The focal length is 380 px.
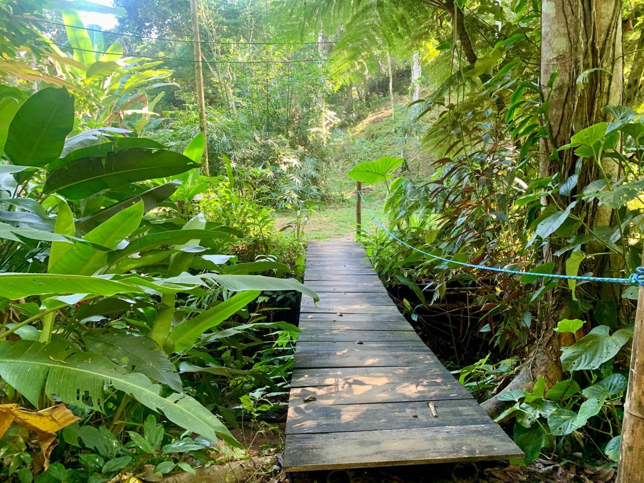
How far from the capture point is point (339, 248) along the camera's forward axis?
4551 millimetres

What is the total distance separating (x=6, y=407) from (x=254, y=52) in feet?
32.5

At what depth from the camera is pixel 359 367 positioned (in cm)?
177

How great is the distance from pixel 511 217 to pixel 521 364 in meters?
0.80

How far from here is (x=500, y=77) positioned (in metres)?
1.72

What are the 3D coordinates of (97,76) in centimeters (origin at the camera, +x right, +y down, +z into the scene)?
(-227, -167, 384)

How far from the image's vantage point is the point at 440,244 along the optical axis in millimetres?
2273

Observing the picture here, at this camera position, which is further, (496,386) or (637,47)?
(496,386)

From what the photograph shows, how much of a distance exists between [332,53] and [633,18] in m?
1.77

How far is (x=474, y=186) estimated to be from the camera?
2225 mm

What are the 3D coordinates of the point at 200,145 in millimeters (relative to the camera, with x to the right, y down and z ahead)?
(-856, -681, 2676)

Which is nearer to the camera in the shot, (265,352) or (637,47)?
(637,47)

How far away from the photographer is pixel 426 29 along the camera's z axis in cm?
251

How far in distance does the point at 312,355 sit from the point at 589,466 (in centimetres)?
117

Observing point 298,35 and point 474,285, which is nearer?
point 298,35

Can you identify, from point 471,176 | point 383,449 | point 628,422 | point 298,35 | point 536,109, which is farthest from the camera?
point 298,35

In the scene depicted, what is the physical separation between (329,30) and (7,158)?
197cm

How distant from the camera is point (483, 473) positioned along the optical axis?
1348 millimetres

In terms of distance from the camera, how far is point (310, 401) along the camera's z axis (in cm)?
147

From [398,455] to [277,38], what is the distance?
2636mm

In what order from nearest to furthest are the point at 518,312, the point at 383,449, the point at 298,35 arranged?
the point at 383,449 < the point at 518,312 < the point at 298,35

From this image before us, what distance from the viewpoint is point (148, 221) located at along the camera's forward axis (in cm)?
170

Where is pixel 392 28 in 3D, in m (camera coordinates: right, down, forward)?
(0.46, -1.38, 2.46)
